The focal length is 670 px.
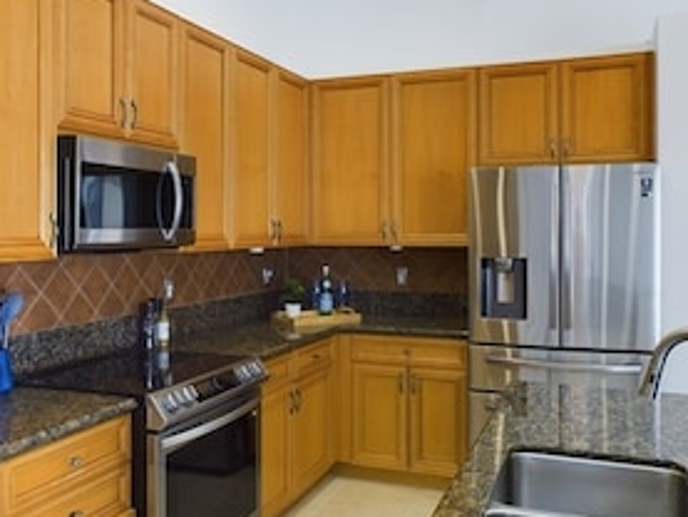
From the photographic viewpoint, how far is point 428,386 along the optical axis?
12.2ft

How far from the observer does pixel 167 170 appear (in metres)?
2.58

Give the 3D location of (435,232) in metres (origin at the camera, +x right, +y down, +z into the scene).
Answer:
(0.53, -0.17, 3.89)

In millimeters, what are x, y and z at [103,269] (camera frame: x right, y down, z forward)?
(-1048, 36, 2905)

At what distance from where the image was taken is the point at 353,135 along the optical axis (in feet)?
13.2

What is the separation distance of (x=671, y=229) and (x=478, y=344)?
3.72 ft

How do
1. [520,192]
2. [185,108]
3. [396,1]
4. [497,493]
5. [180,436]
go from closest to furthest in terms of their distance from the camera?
[497,493] < [180,436] < [185,108] < [520,192] < [396,1]

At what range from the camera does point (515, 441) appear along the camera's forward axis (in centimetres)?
171

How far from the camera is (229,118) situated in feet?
10.6

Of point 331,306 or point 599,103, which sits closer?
point 599,103

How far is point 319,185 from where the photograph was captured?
407cm

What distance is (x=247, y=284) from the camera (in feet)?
13.3

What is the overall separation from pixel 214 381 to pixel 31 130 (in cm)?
108

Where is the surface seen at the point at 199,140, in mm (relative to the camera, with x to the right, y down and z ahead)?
(-661, -551, 3019)

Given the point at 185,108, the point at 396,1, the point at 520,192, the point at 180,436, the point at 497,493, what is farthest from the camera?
the point at 396,1

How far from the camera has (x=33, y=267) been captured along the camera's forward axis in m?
2.57

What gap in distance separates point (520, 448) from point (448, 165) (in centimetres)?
242

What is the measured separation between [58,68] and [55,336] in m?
1.06

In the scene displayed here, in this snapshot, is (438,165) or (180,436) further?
(438,165)

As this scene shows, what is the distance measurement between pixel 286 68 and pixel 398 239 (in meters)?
1.31

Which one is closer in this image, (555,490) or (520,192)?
(555,490)

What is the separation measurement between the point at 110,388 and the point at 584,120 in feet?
8.97

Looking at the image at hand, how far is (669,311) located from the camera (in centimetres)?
341
